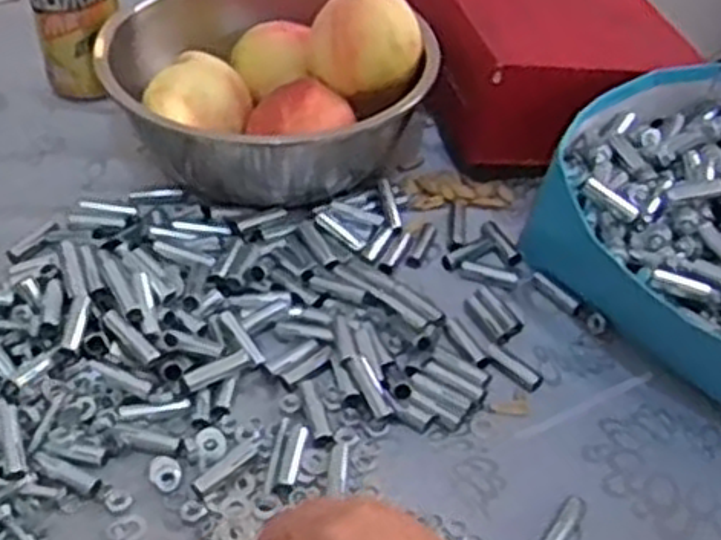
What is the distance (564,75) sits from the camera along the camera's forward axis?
0.677 m

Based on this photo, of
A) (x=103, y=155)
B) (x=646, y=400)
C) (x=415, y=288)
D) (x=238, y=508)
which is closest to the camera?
(x=238, y=508)

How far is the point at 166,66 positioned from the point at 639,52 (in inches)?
13.65

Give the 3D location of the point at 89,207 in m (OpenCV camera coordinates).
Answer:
(-0.185, -0.042, 0.669)

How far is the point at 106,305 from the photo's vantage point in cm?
57.2

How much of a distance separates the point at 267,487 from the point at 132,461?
0.076m

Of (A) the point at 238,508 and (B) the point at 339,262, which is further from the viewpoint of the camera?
(B) the point at 339,262

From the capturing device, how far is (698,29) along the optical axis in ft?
7.844

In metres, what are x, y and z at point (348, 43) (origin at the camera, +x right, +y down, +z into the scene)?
(-0.008, -0.155, 0.671)

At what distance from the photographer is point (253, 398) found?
0.566 m

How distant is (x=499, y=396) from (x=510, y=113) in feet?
0.708

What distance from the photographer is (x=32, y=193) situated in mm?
705

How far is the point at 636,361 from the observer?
1.949ft

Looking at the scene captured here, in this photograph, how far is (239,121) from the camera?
0.699 metres

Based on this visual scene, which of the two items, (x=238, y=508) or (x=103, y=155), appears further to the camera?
(x=103, y=155)

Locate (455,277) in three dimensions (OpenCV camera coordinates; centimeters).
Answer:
(6.4, 0.6, 64.5)

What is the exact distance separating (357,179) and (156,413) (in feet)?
0.801

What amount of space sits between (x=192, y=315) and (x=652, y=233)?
0.281 meters

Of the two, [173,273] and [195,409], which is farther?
[173,273]

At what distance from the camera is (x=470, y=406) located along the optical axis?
0.560 m

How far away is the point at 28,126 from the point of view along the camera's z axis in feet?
2.527

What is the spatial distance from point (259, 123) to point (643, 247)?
0.275 metres

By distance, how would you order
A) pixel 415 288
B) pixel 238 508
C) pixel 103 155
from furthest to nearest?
pixel 103 155
pixel 415 288
pixel 238 508
